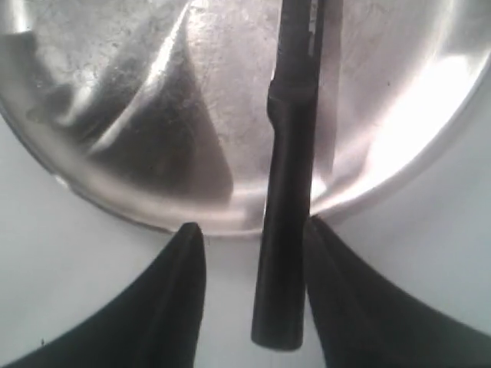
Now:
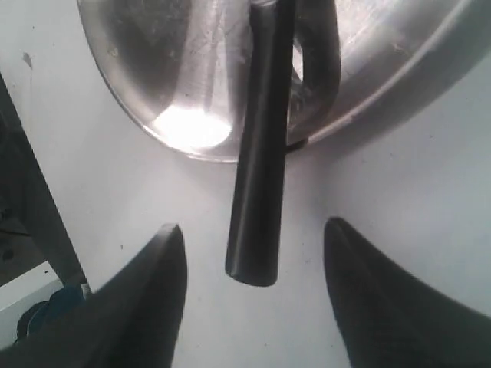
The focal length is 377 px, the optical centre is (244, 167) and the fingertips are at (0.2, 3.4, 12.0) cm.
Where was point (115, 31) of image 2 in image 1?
[36, 94]
